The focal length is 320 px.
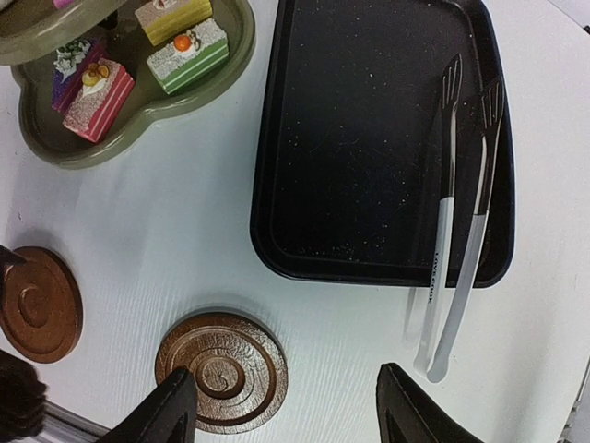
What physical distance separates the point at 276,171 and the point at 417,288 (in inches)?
6.23

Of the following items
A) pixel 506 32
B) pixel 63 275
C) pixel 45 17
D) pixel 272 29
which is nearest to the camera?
pixel 45 17

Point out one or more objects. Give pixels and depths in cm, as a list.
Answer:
- black rectangular tray (369, 138): 26.3 cm

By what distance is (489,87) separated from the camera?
0.858 feet

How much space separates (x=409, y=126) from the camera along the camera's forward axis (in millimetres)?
268

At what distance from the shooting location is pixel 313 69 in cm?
26.4

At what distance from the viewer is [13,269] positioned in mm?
217

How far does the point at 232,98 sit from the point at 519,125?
31.3cm

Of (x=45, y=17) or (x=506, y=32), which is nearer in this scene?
(x=45, y=17)

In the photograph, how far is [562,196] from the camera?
284mm

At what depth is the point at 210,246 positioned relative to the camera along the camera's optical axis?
246mm

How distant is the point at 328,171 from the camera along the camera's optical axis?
0.26 meters

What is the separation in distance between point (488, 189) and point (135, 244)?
0.30 metres

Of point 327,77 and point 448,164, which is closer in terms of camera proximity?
point 448,164

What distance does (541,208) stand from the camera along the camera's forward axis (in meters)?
0.28

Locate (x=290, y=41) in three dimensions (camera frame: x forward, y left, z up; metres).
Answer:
(0.264, -0.002, 0.168)

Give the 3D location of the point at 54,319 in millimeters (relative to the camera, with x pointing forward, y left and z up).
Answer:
(220, 208, -87)

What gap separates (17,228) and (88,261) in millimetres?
94
